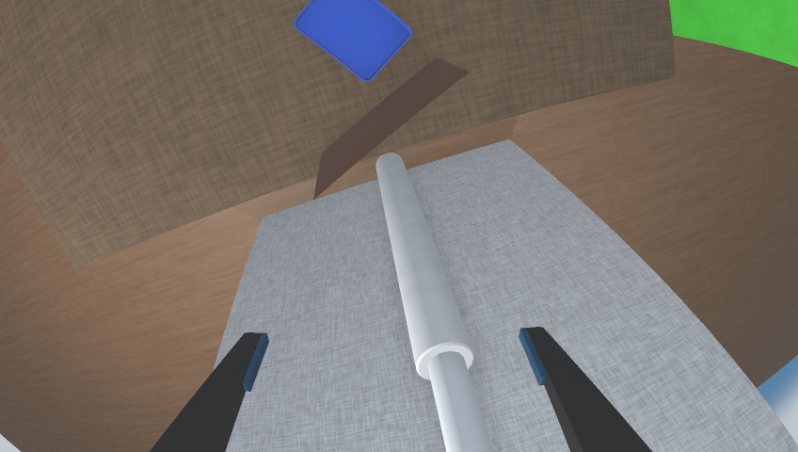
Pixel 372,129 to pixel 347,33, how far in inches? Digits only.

4.1

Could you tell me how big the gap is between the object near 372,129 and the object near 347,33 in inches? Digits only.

1.0

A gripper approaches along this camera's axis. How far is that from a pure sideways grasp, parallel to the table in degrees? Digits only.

60

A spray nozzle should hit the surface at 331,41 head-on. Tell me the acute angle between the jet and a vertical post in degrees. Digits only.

0

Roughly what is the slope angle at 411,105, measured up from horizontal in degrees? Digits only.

90

